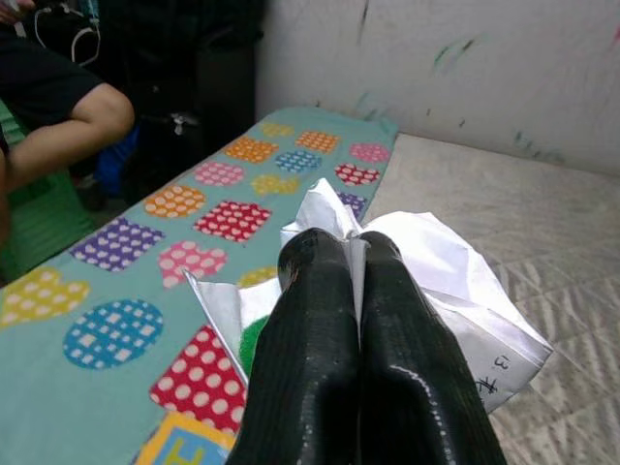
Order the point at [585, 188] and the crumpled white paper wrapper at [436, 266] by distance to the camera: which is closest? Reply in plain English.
Pretty sure it's the crumpled white paper wrapper at [436, 266].
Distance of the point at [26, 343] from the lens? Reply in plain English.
Roughly 22.2in from the viewpoint.
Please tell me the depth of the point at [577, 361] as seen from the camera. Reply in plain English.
Close to 24.0in.
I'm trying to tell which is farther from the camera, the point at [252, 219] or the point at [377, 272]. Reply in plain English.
The point at [252, 219] is further away.
